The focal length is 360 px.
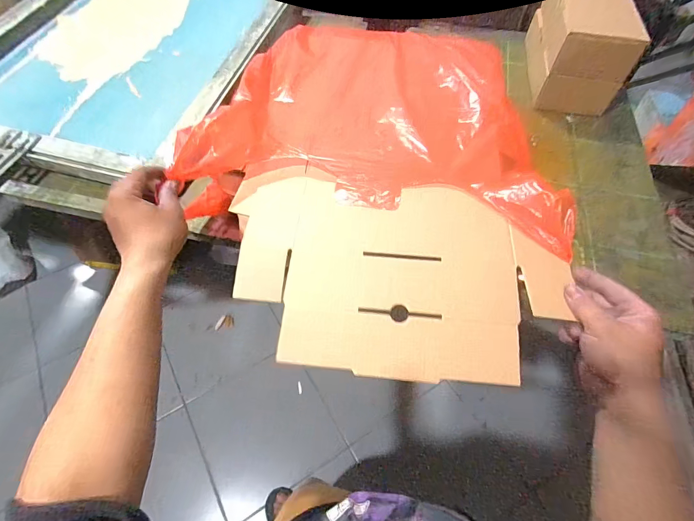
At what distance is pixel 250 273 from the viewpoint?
365 mm

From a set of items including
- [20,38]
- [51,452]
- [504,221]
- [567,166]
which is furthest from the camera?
[20,38]

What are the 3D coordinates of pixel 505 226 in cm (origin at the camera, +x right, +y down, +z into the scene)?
(16.8, -3.6, 38.2)

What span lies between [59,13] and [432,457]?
4.753ft

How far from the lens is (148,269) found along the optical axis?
309 millimetres

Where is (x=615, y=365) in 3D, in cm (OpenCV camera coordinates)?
(21.0, 8.2, 28.1)

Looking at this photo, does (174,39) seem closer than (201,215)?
No

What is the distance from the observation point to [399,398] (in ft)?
4.00

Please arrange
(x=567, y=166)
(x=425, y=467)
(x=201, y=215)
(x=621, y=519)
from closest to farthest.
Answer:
(x=621, y=519)
(x=201, y=215)
(x=567, y=166)
(x=425, y=467)

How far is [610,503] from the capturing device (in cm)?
28.3

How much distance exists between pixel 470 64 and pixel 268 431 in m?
1.20

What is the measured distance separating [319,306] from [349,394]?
0.96m

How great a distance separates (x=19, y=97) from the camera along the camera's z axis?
1.930 ft

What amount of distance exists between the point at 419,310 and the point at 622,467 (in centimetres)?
19.6

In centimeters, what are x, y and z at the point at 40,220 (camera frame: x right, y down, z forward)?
(-135.2, -17.5, 158.7)

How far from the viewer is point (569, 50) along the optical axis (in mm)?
510

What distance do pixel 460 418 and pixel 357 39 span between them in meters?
1.13

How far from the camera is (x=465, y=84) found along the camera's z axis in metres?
0.49

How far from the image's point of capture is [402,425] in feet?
3.92

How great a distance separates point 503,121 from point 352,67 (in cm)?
23.1

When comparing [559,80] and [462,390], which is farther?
[462,390]

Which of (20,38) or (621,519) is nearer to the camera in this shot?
(621,519)

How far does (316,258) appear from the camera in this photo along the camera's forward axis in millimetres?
371
